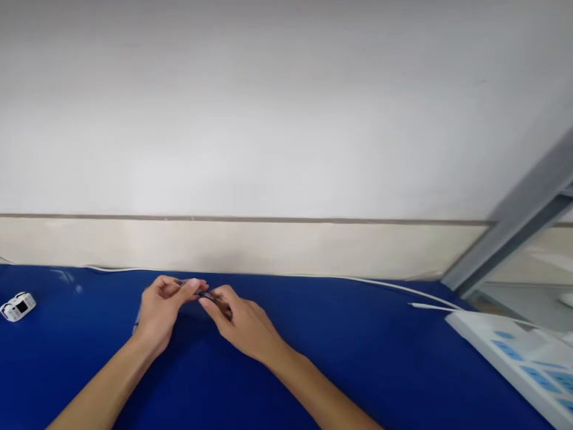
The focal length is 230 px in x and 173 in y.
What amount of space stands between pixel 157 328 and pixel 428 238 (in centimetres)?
56.4

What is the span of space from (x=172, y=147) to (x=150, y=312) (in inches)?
15.45

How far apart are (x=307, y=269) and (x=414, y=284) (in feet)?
0.756

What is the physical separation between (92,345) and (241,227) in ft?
1.792

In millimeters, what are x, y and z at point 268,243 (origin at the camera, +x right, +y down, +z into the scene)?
(-36, 79, 540)

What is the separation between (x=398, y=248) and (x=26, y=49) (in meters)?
0.891

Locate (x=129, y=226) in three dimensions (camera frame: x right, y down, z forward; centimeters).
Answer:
(-30.2, 3.6, 41.4)

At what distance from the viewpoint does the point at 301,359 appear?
0.378 meters

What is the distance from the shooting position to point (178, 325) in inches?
16.34

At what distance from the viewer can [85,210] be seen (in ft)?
1.209

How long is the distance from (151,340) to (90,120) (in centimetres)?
52.0

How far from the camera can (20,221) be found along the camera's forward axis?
12.82 inches

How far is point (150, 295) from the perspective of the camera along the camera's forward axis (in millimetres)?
342

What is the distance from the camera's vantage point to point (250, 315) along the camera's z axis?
0.385 metres

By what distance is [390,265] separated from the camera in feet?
2.207

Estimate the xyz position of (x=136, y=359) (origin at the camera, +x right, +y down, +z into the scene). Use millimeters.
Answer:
(-182, 257, 271)

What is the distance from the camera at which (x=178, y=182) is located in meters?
0.430

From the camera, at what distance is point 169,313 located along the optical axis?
0.329 meters
